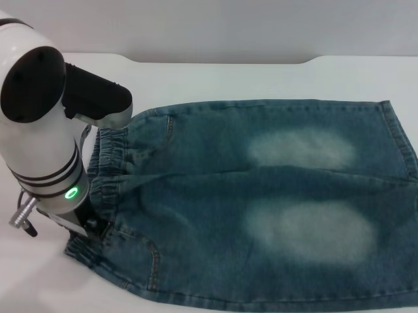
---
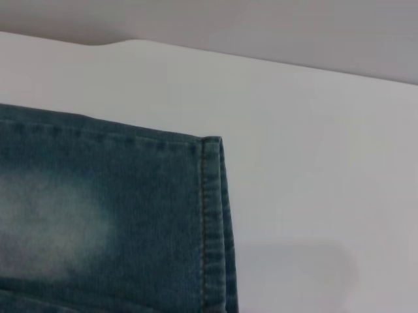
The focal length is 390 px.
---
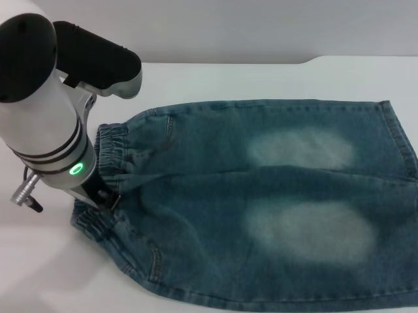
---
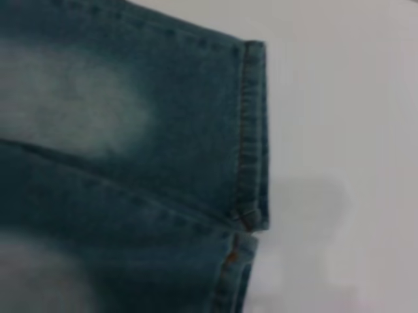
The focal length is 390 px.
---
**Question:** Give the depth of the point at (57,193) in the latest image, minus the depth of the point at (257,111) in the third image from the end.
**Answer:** -6.5 inches

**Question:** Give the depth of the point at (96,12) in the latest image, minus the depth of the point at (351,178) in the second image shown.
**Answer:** -2.4 inches

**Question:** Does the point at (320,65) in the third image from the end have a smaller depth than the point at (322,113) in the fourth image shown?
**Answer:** No

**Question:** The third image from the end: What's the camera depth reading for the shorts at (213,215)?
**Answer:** 12.7 inches

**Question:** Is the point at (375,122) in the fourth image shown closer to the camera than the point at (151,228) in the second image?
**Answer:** No

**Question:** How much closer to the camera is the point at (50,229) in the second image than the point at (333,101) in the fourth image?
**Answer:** 2.3 inches

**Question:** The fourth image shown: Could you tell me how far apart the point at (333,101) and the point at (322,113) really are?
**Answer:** 0.8 inches

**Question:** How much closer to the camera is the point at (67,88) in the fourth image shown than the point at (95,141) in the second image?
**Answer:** 2.1 inches

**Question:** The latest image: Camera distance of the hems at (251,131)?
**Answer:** 12.2 inches

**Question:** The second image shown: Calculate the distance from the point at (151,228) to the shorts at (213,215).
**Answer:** 2.0 inches

